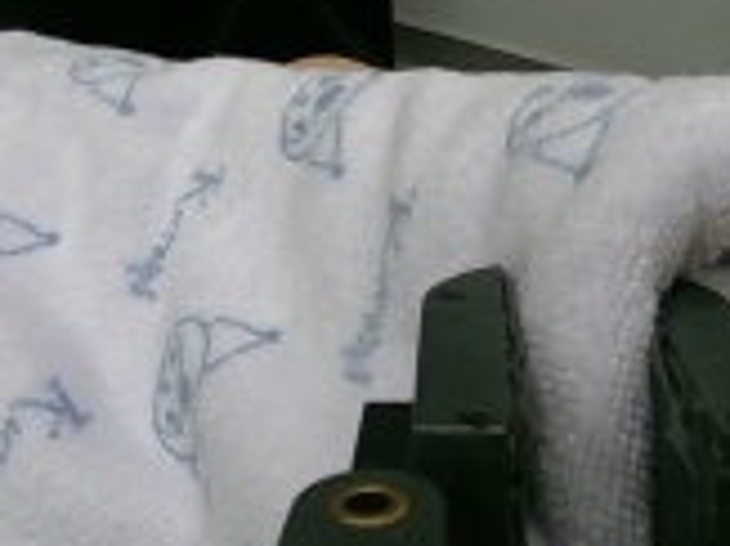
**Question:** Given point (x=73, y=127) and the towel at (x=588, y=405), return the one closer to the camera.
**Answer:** towel at (x=588, y=405)

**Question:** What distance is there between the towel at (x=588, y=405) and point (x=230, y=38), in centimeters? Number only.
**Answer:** 130.2

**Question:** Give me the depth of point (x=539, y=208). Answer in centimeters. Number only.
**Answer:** 10.4

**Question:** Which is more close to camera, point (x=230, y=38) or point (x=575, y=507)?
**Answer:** point (x=575, y=507)

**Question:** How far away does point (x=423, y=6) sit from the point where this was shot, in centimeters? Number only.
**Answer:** 159.2

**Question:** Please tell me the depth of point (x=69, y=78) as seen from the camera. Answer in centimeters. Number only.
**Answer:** 18.6

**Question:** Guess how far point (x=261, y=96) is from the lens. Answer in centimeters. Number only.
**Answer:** 16.8

